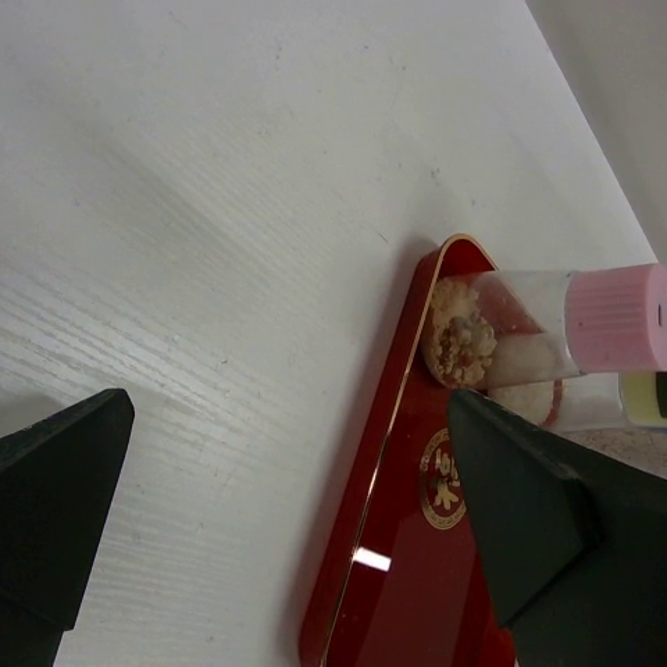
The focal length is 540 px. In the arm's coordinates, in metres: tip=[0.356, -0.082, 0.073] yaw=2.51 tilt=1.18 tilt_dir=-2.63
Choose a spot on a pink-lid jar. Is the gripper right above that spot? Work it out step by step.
Pink-lid jar: at (500, 327)
Spot straight below the gripper: (172, 403)
Gap right in the picture ≈ 0.157 m
Gap up in the picture ≈ 0.037 m
Picture right, in the arm's axes = (cos(yaw), sin(yaw)) = (cos(2.51), sin(2.51)) = (-0.807, 0.590)
Picture up, in the arm's axes = (-sin(yaw), cos(yaw)) = (-0.590, -0.807)
Move = gap right × picture right + gap up × picture up = 0.157 × (-0.807, 0.590) + 0.037 × (-0.590, -0.807) = (-0.149, 0.063) m
Target = tip + move = (0.356, -0.082) + (-0.149, 0.063) = (0.207, -0.019) m
Distance to move = √((-0.149)² + 0.063²) = 0.162 m
Lined up (within 0.02 m)? 0.162 ≥ 0.02, so no
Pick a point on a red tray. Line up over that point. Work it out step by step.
Red tray: at (399, 598)
Spot straight below the gripper: (172, 403)
Gap right in the picture ≈ 0.131 m
Gap up in the picture ≈ -0.098 m
Picture right, in the arm's axes = (cos(yaw), sin(yaw)) = (cos(2.51), sin(2.51)) = (-0.807, 0.590)
Picture up, in the arm's axes = (-sin(yaw), cos(yaw)) = (-0.590, -0.807)
Move = gap right × picture right + gap up × picture up = 0.131 × (-0.807, 0.590) + (-0.098) × (-0.590, -0.807) = (-0.048, 0.156) m
Target = tip + move = (0.356, -0.082) + (-0.048, 0.156) = (0.308, 0.074) m
Distance to move = √((-0.048)² + 0.156²) = 0.163 m
Already lined up (within 0.02 m)? 0.163 ≥ 0.02, so no
